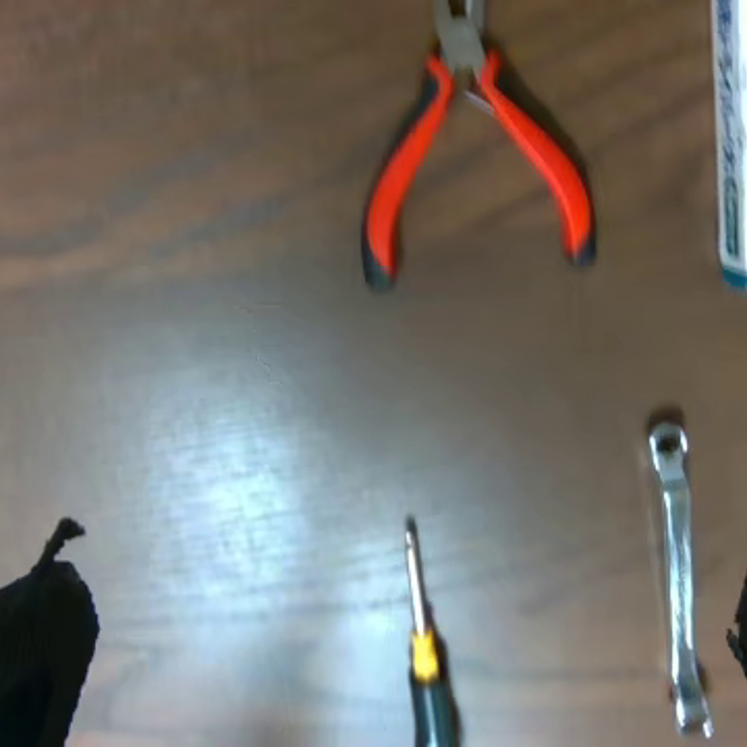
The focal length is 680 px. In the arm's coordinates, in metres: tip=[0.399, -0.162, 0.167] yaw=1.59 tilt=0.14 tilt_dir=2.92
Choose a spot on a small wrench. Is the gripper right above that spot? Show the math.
Small wrench: at (677, 571)
Going straight down, the gripper lands at: (396, 326)
Offset right in the picture ≈ 0.125 m
Offset up in the picture ≈ -0.111 m
Picture right, in the arm's axes = (cos(yaw), sin(yaw)) = (cos(1.59), sin(1.59)) = (-0.019, 1.000)
Picture up, in the arm's axes = (-sin(yaw), cos(yaw)) = (-1.000, -0.019)
Move = offset right × picture right + offset up × picture up = 0.125 × (-0.019, 1.000) + (-0.111) × (-1.000, -0.019) = (0.109, 0.127) m
Goal = tip + move = (0.399, -0.162) + (0.109, 0.127) = (0.508, -0.035) m
Length of the move = √(0.109² + 0.127²) = 0.167 m
Lined up (within 0.02 m)? 0.167 ≥ 0.02, so no
